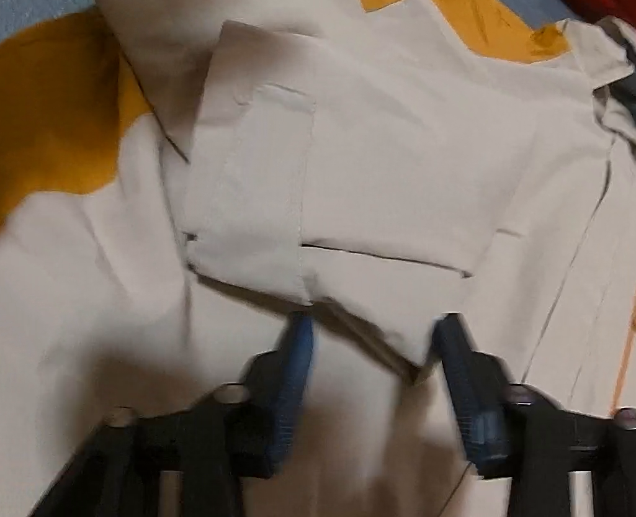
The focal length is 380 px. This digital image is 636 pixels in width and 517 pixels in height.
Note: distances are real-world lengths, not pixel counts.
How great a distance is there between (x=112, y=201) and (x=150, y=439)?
0.289ft

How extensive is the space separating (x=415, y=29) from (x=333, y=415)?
0.711ft

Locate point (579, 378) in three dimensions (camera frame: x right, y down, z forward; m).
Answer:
(0.128, 0.065, 0.154)

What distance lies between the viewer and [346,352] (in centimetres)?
13.3

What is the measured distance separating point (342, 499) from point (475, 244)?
11.5 centimetres

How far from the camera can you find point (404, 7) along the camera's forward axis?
204 mm

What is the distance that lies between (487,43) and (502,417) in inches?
10.66

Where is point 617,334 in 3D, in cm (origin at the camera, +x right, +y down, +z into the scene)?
(17.4, 5.1, 17.4)

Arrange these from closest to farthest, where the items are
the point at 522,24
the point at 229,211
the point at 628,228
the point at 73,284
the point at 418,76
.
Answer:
the point at 73,284
the point at 229,211
the point at 418,76
the point at 628,228
the point at 522,24

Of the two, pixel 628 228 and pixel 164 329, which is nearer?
pixel 164 329

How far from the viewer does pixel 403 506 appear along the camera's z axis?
11.6 cm

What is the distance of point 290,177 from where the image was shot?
137mm

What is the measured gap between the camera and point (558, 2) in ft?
1.354

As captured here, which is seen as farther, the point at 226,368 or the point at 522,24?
the point at 522,24

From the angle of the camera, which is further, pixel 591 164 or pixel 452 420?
pixel 591 164

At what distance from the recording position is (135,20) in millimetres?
136

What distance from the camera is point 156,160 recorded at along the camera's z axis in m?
0.135

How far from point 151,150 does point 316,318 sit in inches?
3.52

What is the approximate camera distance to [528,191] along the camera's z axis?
0.186m

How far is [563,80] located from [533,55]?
0.036 meters

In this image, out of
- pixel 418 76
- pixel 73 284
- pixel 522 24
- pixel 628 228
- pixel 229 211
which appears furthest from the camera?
pixel 522 24

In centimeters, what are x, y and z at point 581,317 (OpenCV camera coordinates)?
(13.8, 3.5, 16.8)

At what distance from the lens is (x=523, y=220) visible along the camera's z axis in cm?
17.8
